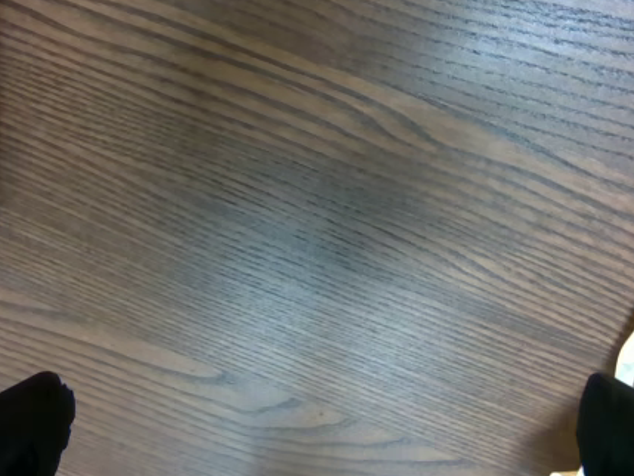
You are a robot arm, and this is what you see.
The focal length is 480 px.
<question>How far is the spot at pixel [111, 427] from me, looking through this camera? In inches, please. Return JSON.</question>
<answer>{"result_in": 11}</answer>
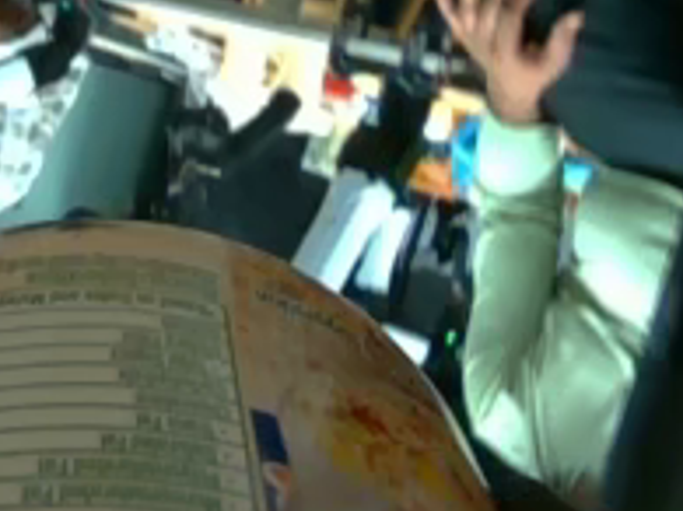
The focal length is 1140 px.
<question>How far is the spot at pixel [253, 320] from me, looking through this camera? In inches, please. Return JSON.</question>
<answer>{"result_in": 3}</answer>
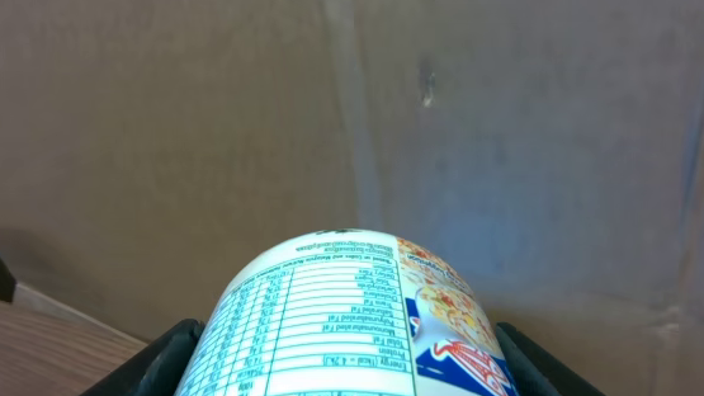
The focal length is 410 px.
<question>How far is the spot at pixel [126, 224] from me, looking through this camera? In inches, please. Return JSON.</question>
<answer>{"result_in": 14}</answer>
